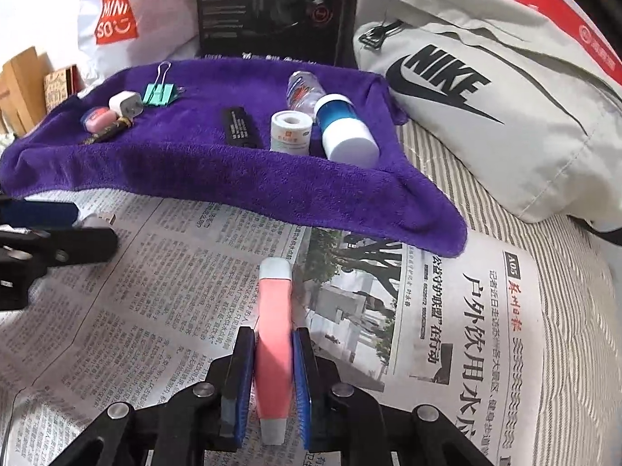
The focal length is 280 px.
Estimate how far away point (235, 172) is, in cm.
15.2
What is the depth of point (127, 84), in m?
0.273
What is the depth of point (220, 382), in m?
0.083
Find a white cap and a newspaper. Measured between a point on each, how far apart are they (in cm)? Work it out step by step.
White cap: pixel (273, 267), depth ~ 13.7 cm
Newspaper: pixel (133, 329), depth ~ 12.6 cm
Gap across the image ~ 7.8 cm
Depth gap = 13.7 - 12.6 = 1.1 cm
Straight-line distance = sqrt(gap across the image**2 + depth gap**2) = sqrt(7.8**2 + 1.1**2) = 7.9 cm
